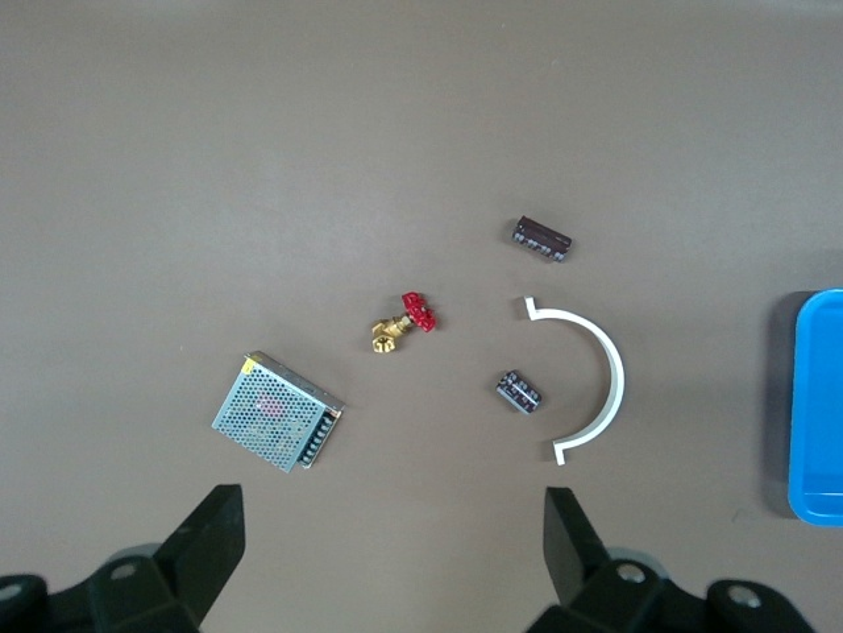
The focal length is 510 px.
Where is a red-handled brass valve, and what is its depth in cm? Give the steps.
Location: (419, 315)
Edges: (372, 336), (427, 307)
Size in the image = √((427 - 372)² + (336 - 307)²) = 62 px
Physical size ≈ 7.2 cm
Distance from the camera = focal length · physical size / size in the image = 510 · 7.2 / 62 = 59.2 cm
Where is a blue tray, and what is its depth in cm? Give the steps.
Location: (814, 493)
Edges: (815, 294), (815, 524)
Size in the image = 524 - 294 = 230 px
Physical size ≈ 25.5 cm
Distance from the camera = focal length · physical size / size in the image = 510 · 25.5 / 230 = 56.5 cm
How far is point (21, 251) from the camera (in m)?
0.647
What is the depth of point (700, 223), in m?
0.572
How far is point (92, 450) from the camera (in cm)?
66.7
